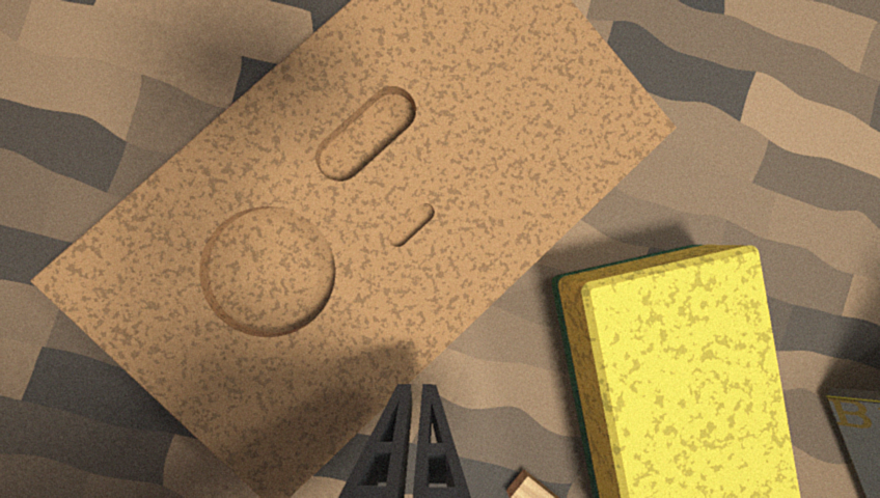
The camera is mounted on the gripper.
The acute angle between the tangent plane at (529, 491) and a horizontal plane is 0°.
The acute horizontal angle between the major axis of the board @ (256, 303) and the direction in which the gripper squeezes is 43°.
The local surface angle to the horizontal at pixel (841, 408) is 61°.
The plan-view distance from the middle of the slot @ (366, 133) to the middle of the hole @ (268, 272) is 0.06 m.
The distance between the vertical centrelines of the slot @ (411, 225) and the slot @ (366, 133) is 0.03 m.
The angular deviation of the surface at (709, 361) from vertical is 90°.
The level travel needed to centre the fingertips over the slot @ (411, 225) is 0.05 m.
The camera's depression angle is 84°.
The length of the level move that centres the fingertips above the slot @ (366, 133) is 0.08 m.
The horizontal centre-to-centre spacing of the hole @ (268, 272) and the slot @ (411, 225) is 0.05 m.
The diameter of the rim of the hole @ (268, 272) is 0.04 m.
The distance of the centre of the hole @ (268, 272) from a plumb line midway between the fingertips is 0.06 m.
